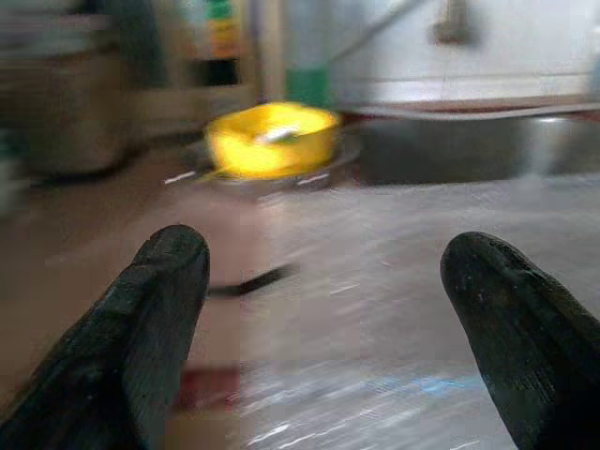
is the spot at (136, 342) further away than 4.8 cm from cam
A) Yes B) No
A

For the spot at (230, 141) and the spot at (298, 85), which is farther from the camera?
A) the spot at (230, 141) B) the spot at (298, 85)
B

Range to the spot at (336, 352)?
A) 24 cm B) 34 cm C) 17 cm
C

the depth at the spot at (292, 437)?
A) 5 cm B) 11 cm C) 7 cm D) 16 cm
D

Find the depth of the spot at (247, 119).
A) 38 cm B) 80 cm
A

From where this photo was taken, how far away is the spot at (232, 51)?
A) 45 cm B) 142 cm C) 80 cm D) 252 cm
A

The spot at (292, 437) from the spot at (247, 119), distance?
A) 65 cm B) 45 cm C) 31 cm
C

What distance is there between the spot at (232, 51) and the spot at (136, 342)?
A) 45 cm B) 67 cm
A

